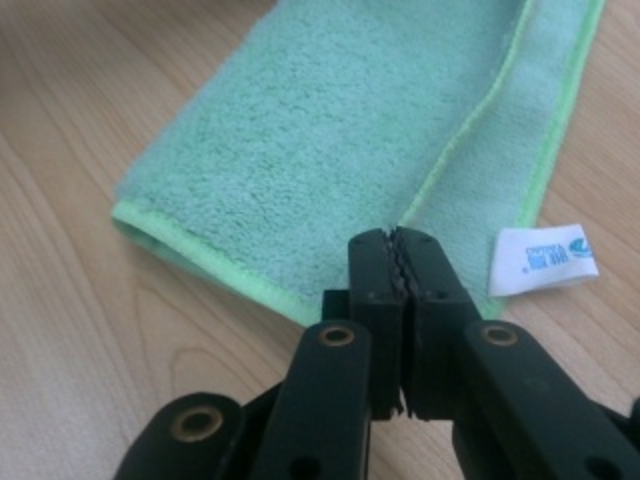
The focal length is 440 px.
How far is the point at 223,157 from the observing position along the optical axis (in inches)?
6.50

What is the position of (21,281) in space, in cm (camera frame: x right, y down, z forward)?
(-10.2, 1.4, 15.6)

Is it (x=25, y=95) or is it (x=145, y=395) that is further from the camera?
(x=25, y=95)

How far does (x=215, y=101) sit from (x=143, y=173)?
0.131 feet

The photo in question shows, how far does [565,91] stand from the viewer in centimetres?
16.9

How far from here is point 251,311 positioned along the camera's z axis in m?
0.144

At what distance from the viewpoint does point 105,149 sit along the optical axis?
179mm

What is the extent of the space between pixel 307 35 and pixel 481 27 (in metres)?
0.075

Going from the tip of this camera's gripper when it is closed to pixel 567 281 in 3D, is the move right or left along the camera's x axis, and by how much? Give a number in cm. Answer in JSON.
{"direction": "right", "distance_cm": 6.3}

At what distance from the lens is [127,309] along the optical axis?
148 mm

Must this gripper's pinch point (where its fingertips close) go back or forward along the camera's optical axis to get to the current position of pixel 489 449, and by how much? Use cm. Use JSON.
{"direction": "back", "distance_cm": 5.3}

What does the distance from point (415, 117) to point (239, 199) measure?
2.92 inches

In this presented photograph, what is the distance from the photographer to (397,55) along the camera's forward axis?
0.589 ft

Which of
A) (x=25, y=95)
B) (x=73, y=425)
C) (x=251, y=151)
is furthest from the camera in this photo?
(x=25, y=95)

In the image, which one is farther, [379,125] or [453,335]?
[379,125]

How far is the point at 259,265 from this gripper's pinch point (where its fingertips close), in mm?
52

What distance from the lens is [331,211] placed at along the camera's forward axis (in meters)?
0.151

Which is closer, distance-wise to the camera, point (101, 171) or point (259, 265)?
point (259, 265)

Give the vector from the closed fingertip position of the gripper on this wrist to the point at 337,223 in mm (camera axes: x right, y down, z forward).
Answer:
(-11, -12, 36)

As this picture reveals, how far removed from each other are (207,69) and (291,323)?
0.122 metres

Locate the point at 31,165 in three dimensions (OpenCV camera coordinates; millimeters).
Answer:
(-113, -30, 178)

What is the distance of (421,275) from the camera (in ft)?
0.272

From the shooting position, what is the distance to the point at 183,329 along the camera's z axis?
0.143m

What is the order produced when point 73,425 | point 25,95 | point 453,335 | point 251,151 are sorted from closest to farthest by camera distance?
1. point 453,335
2. point 73,425
3. point 251,151
4. point 25,95

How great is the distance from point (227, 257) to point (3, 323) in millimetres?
76

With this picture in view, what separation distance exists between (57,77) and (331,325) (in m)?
0.192

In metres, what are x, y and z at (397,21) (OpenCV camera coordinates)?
(0.034, -0.095, 0.186)
